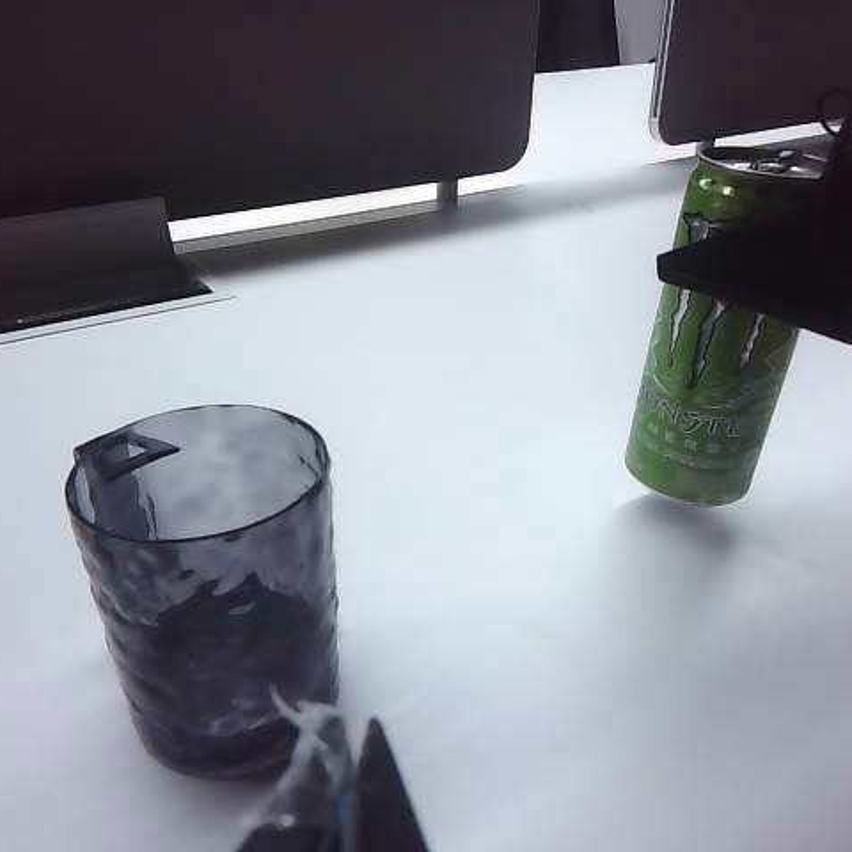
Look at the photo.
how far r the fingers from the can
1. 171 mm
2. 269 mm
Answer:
2
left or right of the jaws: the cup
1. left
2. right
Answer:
1
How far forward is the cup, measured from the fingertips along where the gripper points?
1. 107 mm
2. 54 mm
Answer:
1
